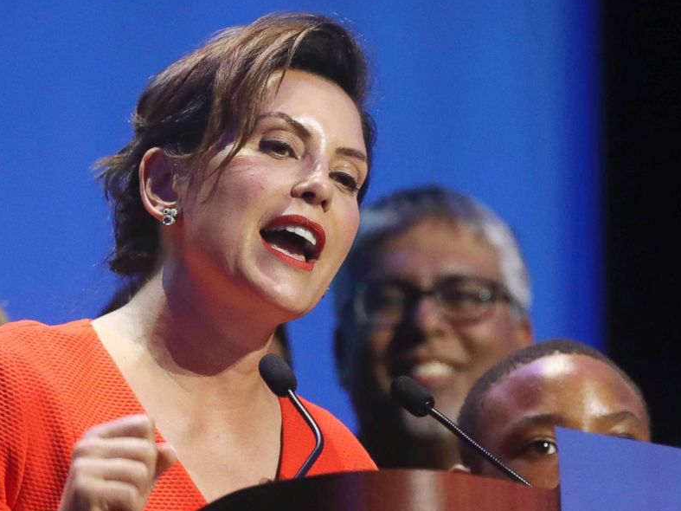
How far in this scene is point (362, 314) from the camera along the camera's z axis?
21.8 ft

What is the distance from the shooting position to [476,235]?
6.89 metres

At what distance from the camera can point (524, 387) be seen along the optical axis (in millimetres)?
4749

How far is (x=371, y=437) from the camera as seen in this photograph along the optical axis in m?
6.54

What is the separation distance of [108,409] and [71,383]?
0.07 m

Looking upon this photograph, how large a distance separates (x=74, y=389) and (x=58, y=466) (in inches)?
8.2

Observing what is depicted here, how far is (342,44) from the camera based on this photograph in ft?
13.0

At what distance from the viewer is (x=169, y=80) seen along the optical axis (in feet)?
12.7

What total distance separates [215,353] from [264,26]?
57 cm

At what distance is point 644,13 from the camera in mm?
7752

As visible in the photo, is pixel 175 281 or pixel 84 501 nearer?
pixel 84 501

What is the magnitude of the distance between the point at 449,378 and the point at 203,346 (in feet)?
10.1

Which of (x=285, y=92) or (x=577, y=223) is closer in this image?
(x=285, y=92)

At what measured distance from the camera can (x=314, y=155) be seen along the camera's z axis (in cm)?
366

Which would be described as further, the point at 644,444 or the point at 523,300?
the point at 523,300

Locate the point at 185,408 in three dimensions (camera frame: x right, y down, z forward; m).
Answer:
(-0.24, 0.23, 3.52)

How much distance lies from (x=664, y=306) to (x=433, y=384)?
4.57 feet

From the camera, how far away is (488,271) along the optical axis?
6927 millimetres

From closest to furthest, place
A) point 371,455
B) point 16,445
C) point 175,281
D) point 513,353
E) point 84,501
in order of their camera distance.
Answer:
point 84,501
point 16,445
point 175,281
point 513,353
point 371,455

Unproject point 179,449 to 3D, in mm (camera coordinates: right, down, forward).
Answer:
(-237, 285, 3392)

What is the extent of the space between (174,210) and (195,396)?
1.11 feet

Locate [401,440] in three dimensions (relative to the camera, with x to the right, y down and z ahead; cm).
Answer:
(17, 53, 665)

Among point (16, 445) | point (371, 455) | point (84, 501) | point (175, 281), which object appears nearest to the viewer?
point (84, 501)
